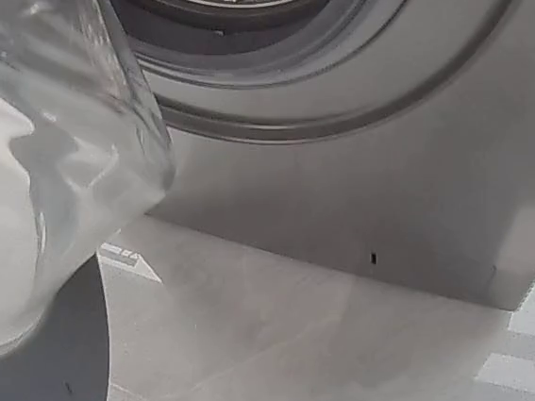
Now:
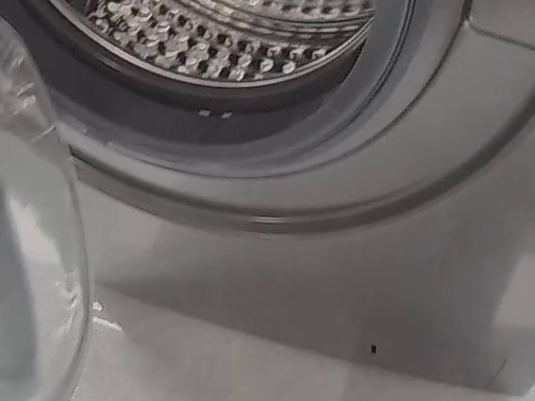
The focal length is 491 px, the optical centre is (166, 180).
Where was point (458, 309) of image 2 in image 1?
[448, 214]
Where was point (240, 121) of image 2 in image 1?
[248, 37]
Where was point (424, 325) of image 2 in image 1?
[418, 233]
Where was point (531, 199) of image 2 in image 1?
[506, 100]
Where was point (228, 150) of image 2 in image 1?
[238, 60]
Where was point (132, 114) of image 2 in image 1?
[152, 32]
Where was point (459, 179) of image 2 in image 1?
[441, 81]
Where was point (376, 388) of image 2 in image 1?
[377, 300]
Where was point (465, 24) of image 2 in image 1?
out of view
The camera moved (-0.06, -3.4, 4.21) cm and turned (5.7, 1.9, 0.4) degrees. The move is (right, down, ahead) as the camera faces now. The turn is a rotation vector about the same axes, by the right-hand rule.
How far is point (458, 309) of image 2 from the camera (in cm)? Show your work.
Match in image 1: (448, 214)
Lens distortion: too large to triangulate
Depth ≈ 33.6 cm
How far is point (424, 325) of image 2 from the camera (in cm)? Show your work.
Match in image 1: (418, 233)
Lens distortion: too large to triangulate
Depth ≈ 37.6 cm
